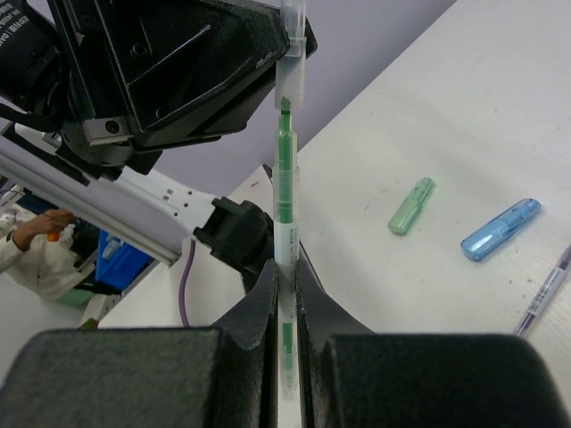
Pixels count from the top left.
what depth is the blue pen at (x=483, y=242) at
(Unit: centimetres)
Around 35.7 centimetres.
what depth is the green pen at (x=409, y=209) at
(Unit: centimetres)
Around 44.4 centimetres.
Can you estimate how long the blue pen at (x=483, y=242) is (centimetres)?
Roughly 8.6 centimetres.
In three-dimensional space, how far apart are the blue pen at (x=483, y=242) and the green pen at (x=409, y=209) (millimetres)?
I get 106 millimetres.
